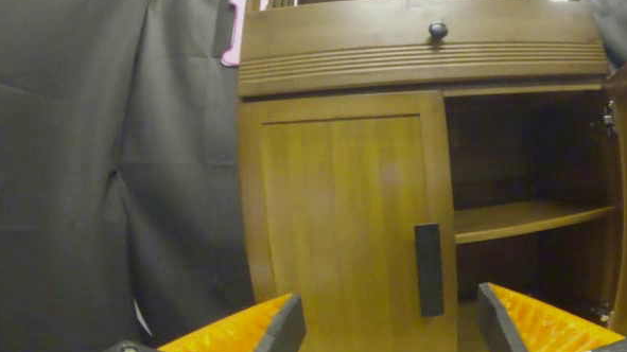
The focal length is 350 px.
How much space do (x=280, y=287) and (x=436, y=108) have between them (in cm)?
35.4

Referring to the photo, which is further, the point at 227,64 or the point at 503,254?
the point at 227,64

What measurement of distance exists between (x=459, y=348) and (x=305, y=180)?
19.51 inches

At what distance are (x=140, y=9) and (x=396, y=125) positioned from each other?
130.1 cm

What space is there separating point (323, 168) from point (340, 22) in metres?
0.242

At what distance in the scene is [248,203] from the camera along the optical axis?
0.456 metres

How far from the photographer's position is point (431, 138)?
0.420 meters

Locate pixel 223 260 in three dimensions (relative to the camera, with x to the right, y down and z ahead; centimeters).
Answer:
(-30.6, 32.1, 108.0)

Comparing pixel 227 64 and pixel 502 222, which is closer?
pixel 502 222

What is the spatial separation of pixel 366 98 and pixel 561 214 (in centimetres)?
36.6

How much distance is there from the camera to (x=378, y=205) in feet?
1.424

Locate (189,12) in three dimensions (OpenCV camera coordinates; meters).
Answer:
(-0.548, -0.721, 1.185)

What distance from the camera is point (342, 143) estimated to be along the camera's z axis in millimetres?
440

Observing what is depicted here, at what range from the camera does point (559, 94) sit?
1.369 feet

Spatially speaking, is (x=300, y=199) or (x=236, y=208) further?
(x=236, y=208)

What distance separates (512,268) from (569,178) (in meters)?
0.335

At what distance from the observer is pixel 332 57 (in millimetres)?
445

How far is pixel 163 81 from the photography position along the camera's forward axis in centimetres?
111.8

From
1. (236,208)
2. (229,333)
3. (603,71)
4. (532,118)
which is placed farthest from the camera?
(236,208)

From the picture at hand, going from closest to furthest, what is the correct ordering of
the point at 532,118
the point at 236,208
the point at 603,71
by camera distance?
the point at 603,71 < the point at 532,118 < the point at 236,208

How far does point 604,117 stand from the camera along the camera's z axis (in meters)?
0.373

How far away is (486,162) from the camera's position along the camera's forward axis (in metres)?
0.723

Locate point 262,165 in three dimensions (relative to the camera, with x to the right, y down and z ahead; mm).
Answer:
(-69, -14, 455)
